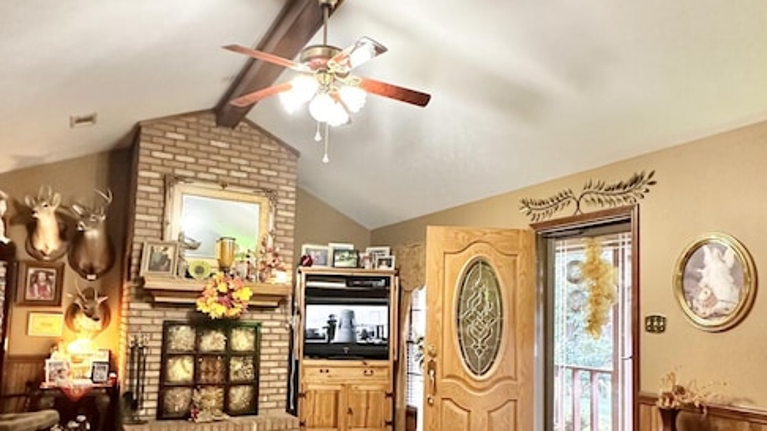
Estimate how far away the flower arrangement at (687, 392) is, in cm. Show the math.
Edge pixels: (664, 377), (719, 401)
Real size ≈ 37.8 cm
Size in the image = √((719 − 664)² + (401 − 377)²) = 60 px
Focal length ≈ 550 px
Depth = focal length × real size ÷ size in the image = 550 × 37.8 ÷ 60 = 346.5 cm
